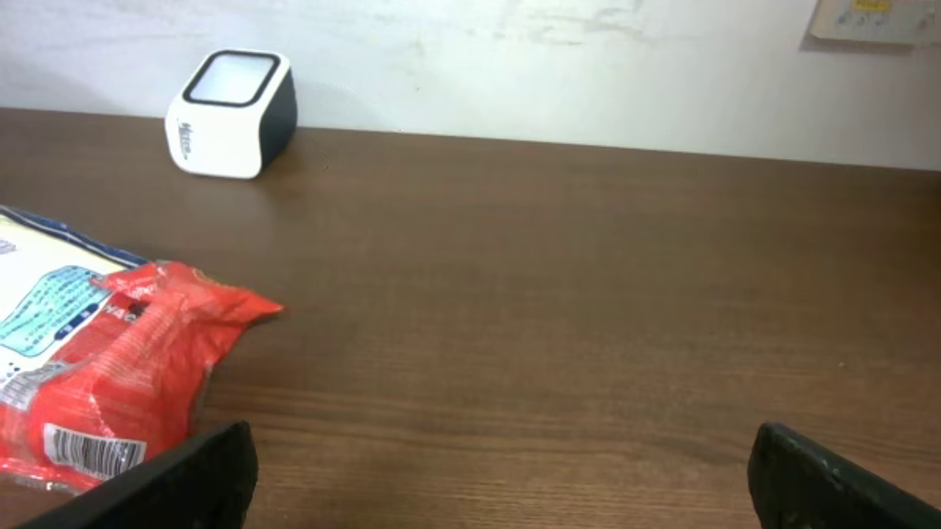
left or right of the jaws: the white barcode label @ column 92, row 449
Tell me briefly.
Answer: Left!
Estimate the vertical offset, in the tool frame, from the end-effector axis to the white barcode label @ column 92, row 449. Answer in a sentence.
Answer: Go 9.8 cm down.
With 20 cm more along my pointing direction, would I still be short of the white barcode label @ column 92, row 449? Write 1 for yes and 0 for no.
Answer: 0
